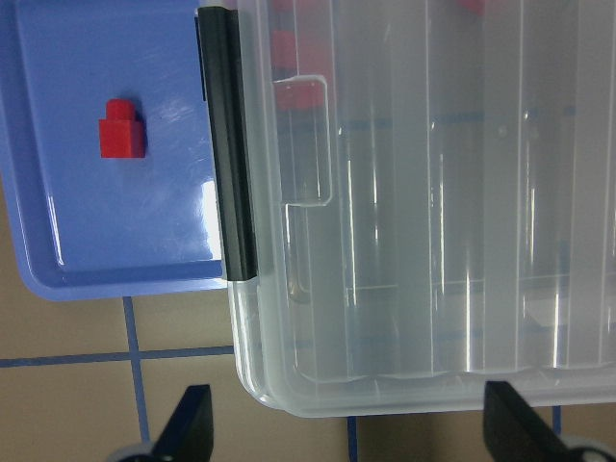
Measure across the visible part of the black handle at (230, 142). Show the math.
Physical span ≈ 2.1 cm
Opposite edges: (212, 144), (245, 142)
Span in pixels = sqrt((245 - 212)^2 + (144 - 142)^2) = 33 px
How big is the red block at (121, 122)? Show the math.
Physical span ≈ 5.9 cm
Opposite edges: (121, 99), (121, 158)
Span in pixels = 158 - 99 = 59 px
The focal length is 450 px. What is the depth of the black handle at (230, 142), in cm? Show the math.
Distance from the camera = focal length * physical span / span in pixels = 450 * 2.1 / 33 = 28.6 cm
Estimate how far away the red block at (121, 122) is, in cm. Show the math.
Distance from the camera = focal length * physical span / span in pixels = 450 * 5.9 / 59 = 45.0 cm
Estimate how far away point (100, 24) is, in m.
0.438
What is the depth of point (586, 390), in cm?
30.9
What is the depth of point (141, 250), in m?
0.475
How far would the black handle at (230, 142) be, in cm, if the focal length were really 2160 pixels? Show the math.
Distance from the camera = focal length * physical span / span in pixels = 2160 * 2.1 / 33 = 137.5 cm
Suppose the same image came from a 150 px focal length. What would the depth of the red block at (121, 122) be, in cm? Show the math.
Distance from the camera = focal length * physical span / span in pixels = 150 * 5.9 / 59 = 15.0 cm
